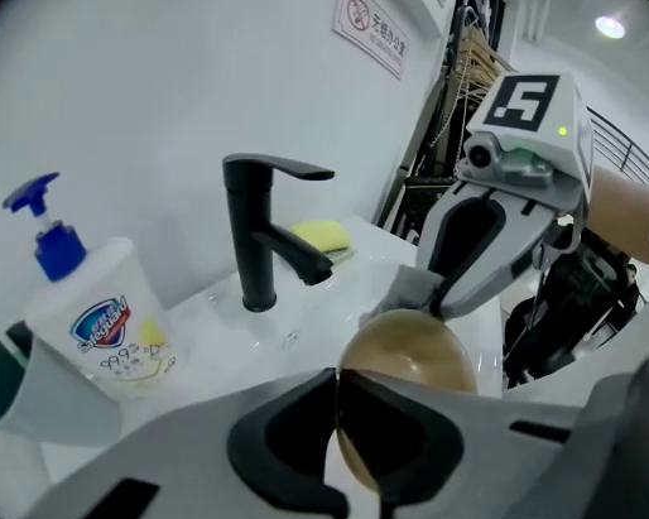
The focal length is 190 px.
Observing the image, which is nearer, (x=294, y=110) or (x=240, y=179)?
(x=240, y=179)

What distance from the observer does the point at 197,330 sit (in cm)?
19.8

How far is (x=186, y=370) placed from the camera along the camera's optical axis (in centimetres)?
16.0

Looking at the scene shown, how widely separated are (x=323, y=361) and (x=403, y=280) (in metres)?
0.15

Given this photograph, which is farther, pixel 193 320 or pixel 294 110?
pixel 294 110

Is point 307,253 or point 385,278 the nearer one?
point 307,253

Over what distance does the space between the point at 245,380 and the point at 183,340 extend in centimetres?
8.0

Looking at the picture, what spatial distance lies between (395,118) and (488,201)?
0.47 metres

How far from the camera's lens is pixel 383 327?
4.90 inches

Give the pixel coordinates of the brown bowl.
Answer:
(413, 342)

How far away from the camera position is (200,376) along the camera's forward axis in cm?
16.1

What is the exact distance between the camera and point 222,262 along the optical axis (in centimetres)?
27.5

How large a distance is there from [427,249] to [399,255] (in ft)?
0.93

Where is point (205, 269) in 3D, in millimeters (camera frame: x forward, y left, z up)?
(256, 174, -12)

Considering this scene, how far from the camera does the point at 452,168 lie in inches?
19.99

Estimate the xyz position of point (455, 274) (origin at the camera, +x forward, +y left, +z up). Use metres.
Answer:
(0.109, -0.085, -0.009)

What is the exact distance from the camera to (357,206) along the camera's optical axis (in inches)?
19.32

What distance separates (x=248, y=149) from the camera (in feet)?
0.76
